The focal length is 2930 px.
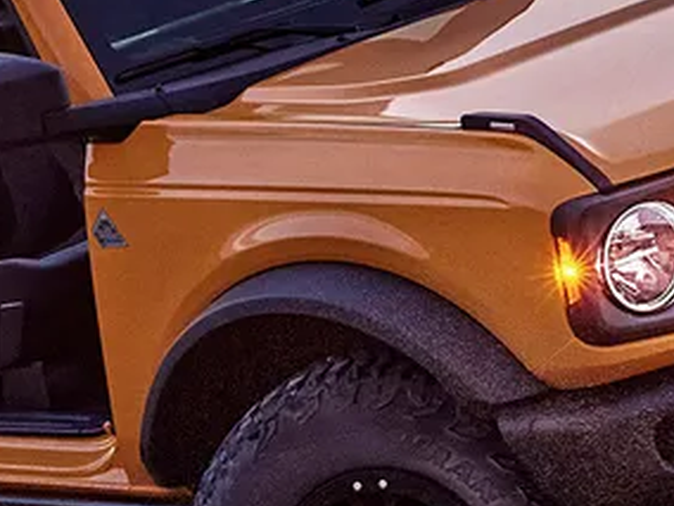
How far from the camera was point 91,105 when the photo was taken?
6187 mm

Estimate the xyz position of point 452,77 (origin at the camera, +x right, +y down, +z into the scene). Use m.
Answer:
(0.24, -0.36, 6.09)

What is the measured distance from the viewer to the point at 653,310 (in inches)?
223

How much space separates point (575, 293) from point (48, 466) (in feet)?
5.15

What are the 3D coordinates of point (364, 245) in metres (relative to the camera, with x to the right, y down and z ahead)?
(0.05, -0.01, 5.82)

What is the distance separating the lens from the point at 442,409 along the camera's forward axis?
5.87m

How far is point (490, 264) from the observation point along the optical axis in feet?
18.6

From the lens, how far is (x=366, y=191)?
580 centimetres

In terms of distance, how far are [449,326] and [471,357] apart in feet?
0.25

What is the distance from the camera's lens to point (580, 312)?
5.60 meters

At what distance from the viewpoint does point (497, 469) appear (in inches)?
230

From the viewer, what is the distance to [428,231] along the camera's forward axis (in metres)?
5.72

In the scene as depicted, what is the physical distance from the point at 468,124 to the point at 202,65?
0.94m

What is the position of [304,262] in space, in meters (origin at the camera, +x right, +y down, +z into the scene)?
(-0.07, 0.02, 5.97)

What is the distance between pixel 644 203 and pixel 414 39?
1.07m

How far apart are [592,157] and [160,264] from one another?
1044 millimetres

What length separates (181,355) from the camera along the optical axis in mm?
6097

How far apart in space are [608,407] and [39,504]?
158cm
